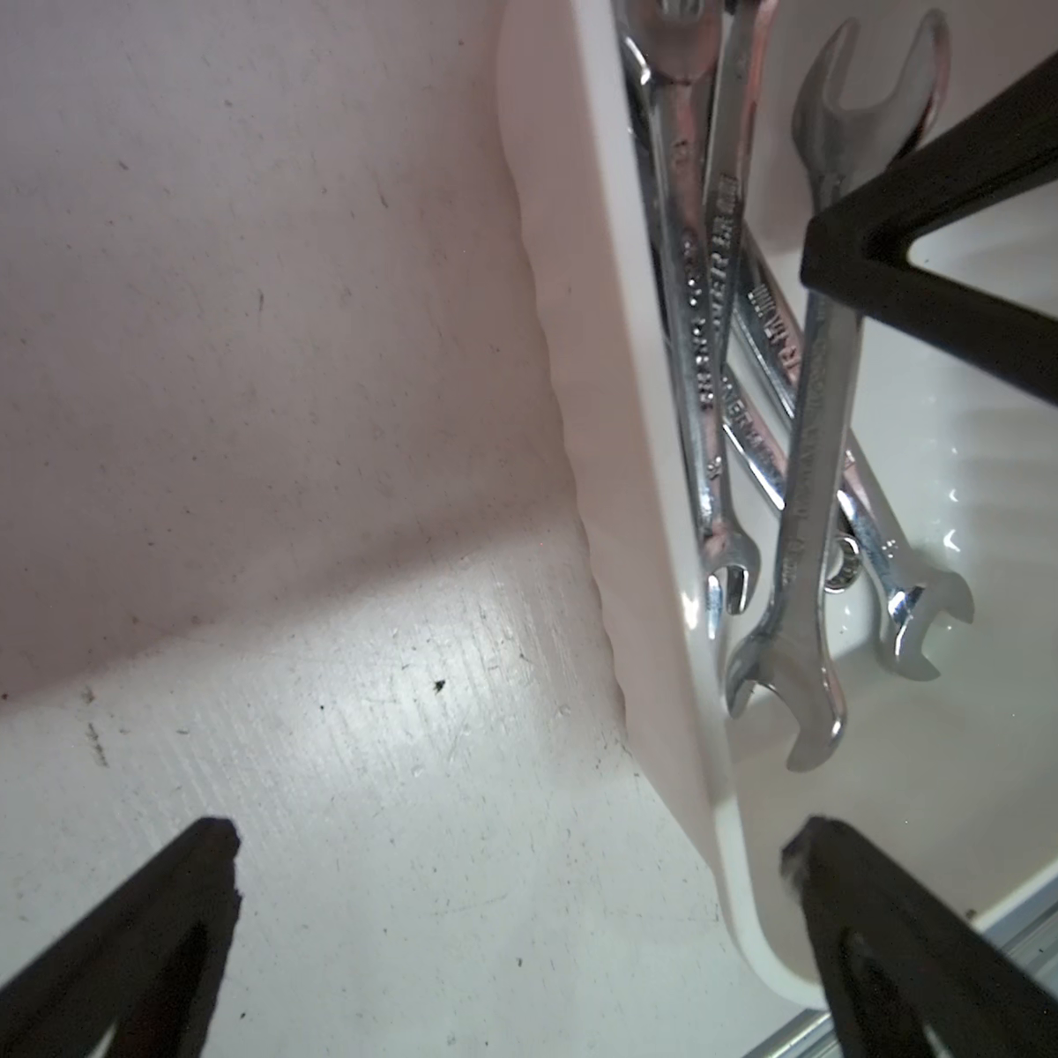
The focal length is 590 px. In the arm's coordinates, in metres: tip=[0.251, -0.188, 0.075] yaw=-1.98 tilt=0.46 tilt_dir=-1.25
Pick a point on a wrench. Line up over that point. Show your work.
Wrench: at (846, 141)
Spot straight below the gripper: (430, 686)
Gap right in the image ~ 0.107 m
Gap up in the image ~ 0.129 m
Image right, in the arm's axes = (cos(yaw), sin(yaw)) = (cos(-1.98), sin(-1.98)) = (-0.398, -0.917)
Image up, in the arm's axes = (-sin(yaw), cos(yaw)) = (0.917, -0.398)
Move = gap right * image right + gap up * image up = 0.107 * (-0.398, -0.917) + 0.129 * (0.917, -0.398) = (0.076, -0.149) m
Goal = tip + move = (0.251, -0.188) + (0.076, -0.149) = (0.327, -0.337) m
Distance to move = sqrt(0.076**2 + (-0.149)**2) = 0.167 m
Lined up before moving (within 0.02 m)? 0.167 >= 0.02, so no
